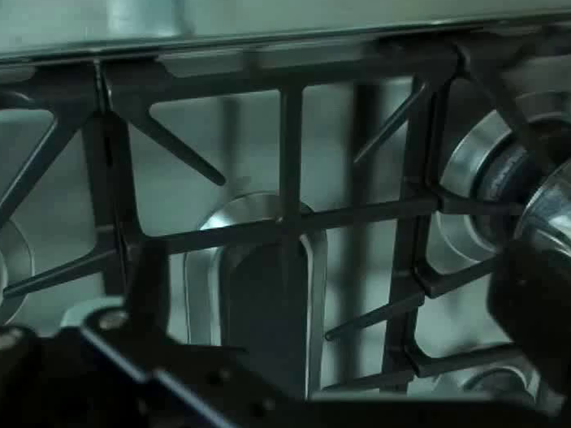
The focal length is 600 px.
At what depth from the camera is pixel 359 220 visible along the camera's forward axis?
423 millimetres

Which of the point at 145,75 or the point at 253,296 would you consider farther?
the point at 253,296

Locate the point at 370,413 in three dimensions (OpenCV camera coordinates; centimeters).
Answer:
(1.3, 3.2, 9.7)

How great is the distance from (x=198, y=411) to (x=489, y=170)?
40.3 cm

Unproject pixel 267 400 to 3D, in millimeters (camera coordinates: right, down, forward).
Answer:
(-3, 28, 89)

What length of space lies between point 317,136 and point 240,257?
111 mm

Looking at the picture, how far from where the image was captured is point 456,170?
18.04 inches

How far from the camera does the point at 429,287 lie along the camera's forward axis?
1.613 ft

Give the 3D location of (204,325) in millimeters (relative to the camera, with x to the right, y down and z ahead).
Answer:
(-67, 92, 488)

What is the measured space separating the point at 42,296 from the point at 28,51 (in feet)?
0.601

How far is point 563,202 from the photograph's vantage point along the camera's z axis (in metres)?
0.416

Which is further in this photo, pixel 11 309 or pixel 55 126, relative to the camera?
pixel 11 309

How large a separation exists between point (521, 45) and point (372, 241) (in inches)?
7.13

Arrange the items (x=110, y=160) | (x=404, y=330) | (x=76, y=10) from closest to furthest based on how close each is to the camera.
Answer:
(x=76, y=10) → (x=110, y=160) → (x=404, y=330)

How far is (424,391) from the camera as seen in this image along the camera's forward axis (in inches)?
22.98

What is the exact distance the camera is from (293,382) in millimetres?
523

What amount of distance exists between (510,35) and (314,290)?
230 millimetres

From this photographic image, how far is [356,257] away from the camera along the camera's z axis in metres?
0.498

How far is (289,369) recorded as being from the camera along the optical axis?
1.695 ft

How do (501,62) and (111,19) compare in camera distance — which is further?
(501,62)

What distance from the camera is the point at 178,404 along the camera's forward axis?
0.089 metres

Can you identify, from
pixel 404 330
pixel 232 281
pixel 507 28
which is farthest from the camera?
pixel 404 330

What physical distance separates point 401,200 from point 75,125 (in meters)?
0.235
